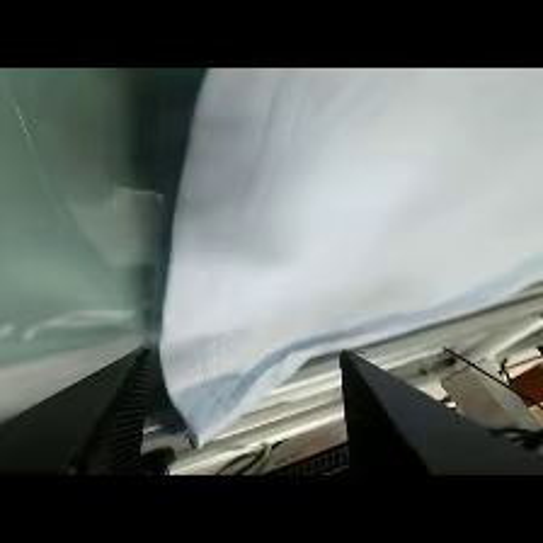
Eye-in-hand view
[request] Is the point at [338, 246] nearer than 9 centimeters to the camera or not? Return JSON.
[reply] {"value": false}
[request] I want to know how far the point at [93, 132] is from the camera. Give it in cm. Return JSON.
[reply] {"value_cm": 10.1}
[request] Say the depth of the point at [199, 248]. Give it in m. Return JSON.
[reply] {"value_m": 0.152}
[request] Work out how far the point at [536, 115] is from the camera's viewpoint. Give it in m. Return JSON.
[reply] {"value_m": 0.164}
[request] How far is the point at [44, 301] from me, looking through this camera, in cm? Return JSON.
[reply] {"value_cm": 14.4}
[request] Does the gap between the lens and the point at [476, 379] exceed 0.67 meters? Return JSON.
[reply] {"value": false}
